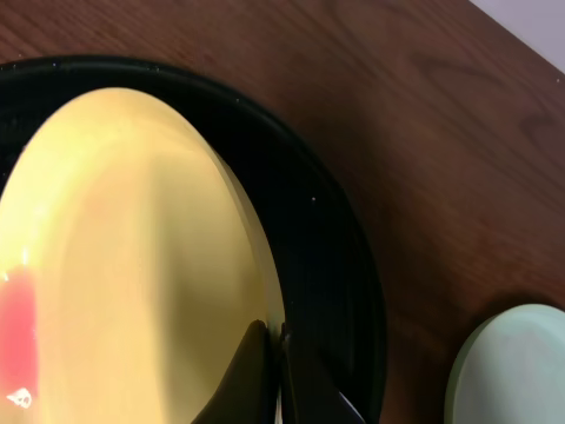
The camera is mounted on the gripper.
1. In the actual world, the glossy black round tray near <354, 236> is how far from the clean-looking pale plate near <533, 371>? In mm, please. Answer in JSON.
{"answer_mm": 212}
2. Between the point at <332, 214> and the clean-looking pale plate near <533, 371>, what's closest to the camera? Answer in JSON.
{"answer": "point at <332, 214>"}
3. What's the as-the-crow-flies distance from the point at <365, 134> to the point at <339, 319>? In mm, please. Answer in JSON.
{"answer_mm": 157}
